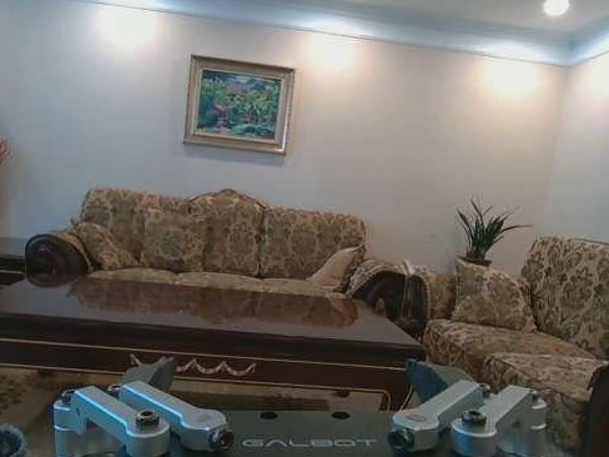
**Question:** the spot at (x=36, y=341) further than 90 centimeters from cam
Answer yes or no.
**Answer:** yes

**Question:** please estimate depth for the spot at (x=241, y=80)
In cm, please. Leave out the unit.
**Answer:** 373

**Question:** Estimate the distance between the camera and the spot at (x=200, y=18). In cm, please. Leave out the unit.
**Answer:** 367

**Question:** I wonder if the spot at (x=340, y=403) is further away from the camera than the spot at (x=221, y=157). Answer yes or no.
**Answer:** no

**Question:** how far apart the spot at (x=35, y=265) and the spot at (x=241, y=80)
In cm, please. Leave out the unit.
**Answer:** 199

